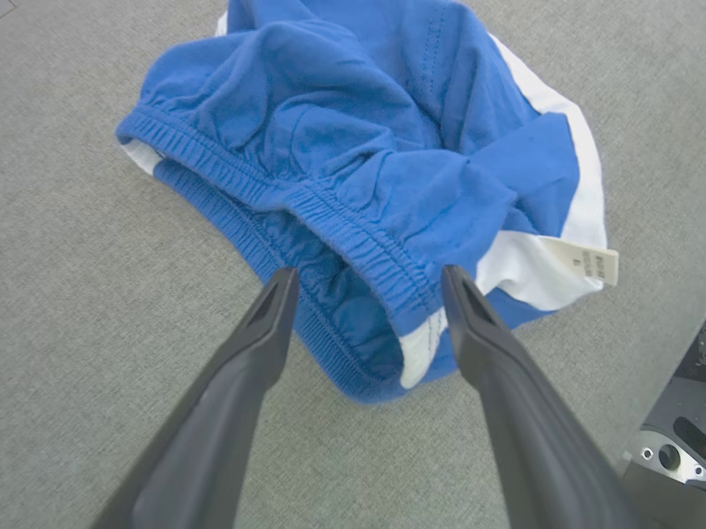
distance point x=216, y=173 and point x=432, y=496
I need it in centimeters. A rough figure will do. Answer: around 17 cm
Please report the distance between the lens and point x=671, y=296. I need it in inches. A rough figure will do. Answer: around 8 in
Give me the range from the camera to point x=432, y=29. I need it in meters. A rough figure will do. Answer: around 0.16 m
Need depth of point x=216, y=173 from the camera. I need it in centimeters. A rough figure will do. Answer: around 15 cm
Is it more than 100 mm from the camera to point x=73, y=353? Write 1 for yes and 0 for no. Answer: 1
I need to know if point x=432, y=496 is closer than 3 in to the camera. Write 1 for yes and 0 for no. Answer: 0
